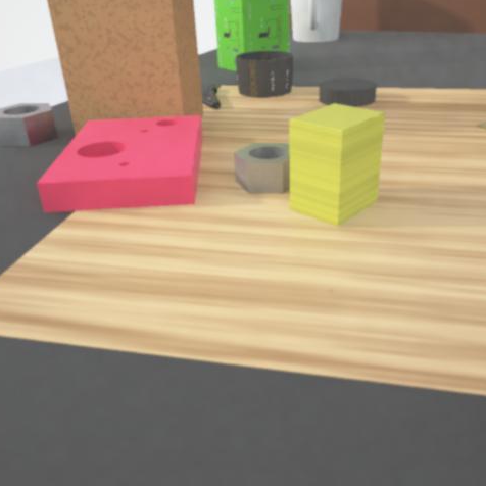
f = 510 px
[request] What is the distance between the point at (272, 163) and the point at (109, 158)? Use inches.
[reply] 3.5
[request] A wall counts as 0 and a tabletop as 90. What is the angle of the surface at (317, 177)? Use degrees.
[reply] 0
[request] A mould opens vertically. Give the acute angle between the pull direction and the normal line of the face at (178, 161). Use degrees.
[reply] 0
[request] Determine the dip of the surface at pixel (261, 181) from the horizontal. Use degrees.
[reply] 90
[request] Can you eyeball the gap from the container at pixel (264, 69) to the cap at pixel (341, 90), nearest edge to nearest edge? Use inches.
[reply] 1.2
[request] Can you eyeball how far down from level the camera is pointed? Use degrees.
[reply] 29
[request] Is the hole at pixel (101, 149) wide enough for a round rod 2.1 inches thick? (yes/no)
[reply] No
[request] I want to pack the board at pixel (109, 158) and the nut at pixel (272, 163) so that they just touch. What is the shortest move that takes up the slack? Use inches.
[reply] 0.8
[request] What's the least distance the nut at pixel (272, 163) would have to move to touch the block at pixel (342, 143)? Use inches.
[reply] 0.6
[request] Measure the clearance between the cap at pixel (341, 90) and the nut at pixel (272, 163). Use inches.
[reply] 5.7
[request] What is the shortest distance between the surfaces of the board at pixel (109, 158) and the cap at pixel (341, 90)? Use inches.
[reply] 4.8
